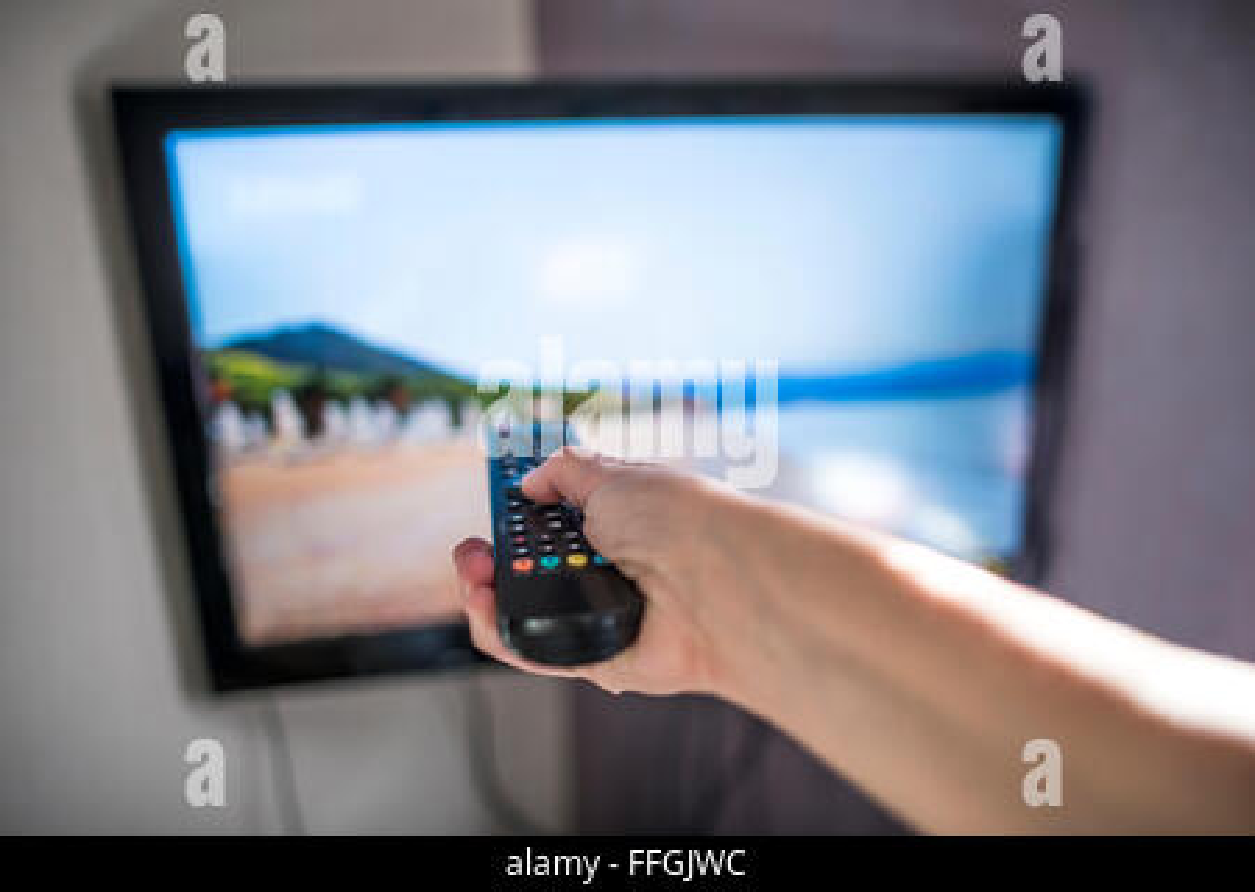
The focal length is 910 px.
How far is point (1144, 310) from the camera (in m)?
0.676
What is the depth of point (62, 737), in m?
0.600
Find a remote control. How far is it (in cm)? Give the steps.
Pixel: (553, 570)
Edge pixels: (495, 433), (592, 662)
Apparent size = sqrt((592 - 495)^2 + (662 - 433)^2) = 249 px
True size: about 10.7 cm
Distance from the camera = focal length * true size / apparent size = 910 * 10.7 / 249 = 39.1 cm
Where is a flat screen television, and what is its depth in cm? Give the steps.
Pixel: (592, 266)
Edge pixels: (157, 366), (1061, 266)
Apparent size = sqrt((1061 - 157)^2 + (366 - 266)^2) = 910 px
True size: about 59.6 cm
Distance from the camera = focal length * true size / apparent size = 910 * 59.6 / 910 = 59.6 cm
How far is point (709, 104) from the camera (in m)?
0.579
